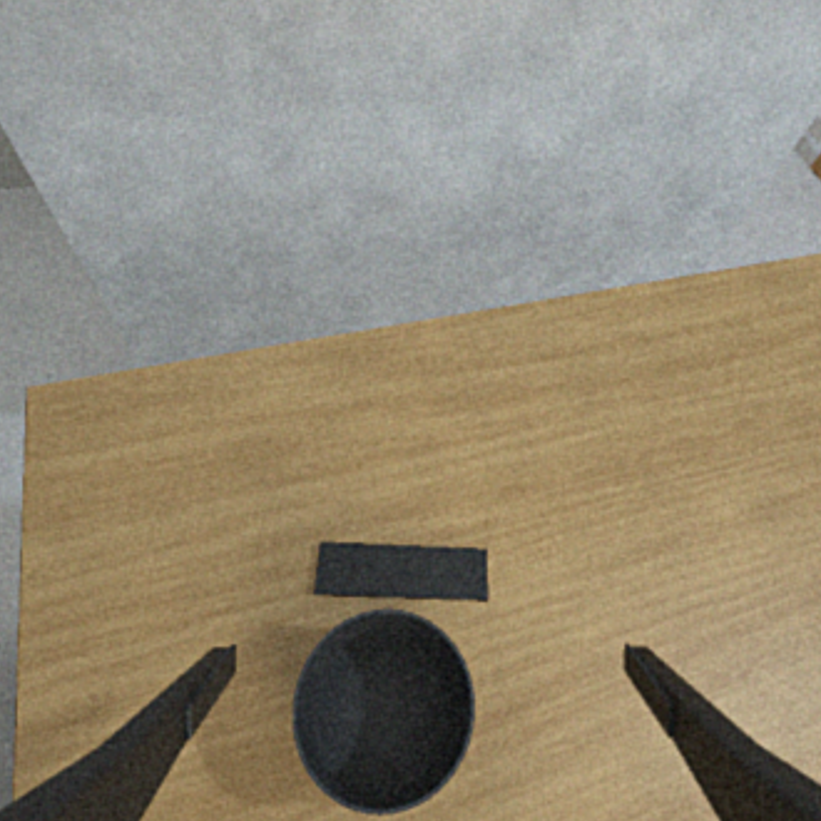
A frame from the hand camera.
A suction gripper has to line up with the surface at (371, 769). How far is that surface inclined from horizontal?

approx. 0 degrees

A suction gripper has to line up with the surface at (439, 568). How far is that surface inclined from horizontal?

approx. 0 degrees

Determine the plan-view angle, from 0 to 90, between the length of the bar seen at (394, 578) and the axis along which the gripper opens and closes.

approx. 1 degree

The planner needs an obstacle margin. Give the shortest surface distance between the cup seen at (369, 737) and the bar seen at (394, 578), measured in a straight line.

approx. 20 mm

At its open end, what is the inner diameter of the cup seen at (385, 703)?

approx. 82 mm

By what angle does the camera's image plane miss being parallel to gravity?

approx. 60 degrees

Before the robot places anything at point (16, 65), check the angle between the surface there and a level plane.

approx. 90 degrees

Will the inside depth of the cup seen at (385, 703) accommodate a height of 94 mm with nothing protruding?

no

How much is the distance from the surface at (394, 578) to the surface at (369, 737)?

approx. 86 mm

